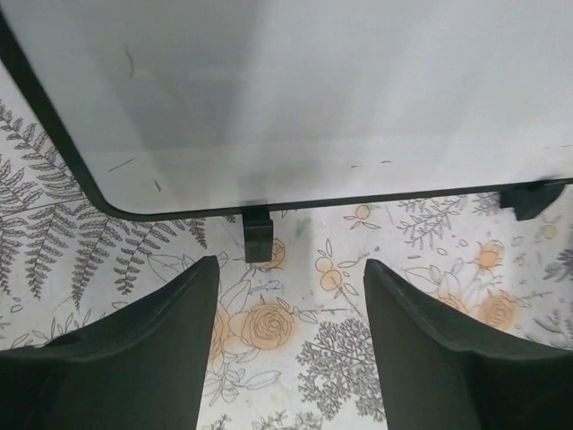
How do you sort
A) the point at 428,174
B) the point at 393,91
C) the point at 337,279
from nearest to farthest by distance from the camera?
1. the point at 393,91
2. the point at 428,174
3. the point at 337,279

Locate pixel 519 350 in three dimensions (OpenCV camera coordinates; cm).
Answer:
(4.1, 2.4, 6.6)

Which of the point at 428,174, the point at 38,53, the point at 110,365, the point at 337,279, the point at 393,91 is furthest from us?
the point at 337,279

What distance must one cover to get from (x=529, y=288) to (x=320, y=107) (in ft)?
0.68

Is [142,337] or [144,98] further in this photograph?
[144,98]

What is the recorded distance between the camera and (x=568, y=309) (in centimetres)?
25.2

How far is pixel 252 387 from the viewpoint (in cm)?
21.0

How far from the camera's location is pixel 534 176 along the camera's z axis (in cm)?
19.6

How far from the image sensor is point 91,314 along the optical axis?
19.0cm

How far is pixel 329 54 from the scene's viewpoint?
0.354ft

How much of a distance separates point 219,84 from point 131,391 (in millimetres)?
81

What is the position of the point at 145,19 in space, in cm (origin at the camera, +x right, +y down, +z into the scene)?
(-3.3, -4.6, 9.1)

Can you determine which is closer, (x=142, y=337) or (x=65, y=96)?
(x=142, y=337)

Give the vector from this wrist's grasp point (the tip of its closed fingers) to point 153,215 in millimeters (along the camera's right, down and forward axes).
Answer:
(-60, -20, 19)

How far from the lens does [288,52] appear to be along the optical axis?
106mm

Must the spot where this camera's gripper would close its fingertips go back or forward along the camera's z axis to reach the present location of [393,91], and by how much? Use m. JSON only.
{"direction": "back", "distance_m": 0.024}

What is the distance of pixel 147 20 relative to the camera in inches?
3.60

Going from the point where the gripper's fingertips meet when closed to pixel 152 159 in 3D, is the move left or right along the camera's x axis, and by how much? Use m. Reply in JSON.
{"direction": "left", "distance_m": 0.050}

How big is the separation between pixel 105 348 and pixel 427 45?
11.1 centimetres

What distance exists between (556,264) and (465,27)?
0.682 ft

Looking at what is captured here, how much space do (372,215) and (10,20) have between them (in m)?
0.17

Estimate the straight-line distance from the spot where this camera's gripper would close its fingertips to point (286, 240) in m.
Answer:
0.06

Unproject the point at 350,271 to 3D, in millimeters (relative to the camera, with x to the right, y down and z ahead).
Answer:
(36, 32, 216)

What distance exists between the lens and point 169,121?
12.1cm

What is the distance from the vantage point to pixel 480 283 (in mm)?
235

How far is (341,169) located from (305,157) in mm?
20

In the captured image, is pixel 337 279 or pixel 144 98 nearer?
pixel 144 98
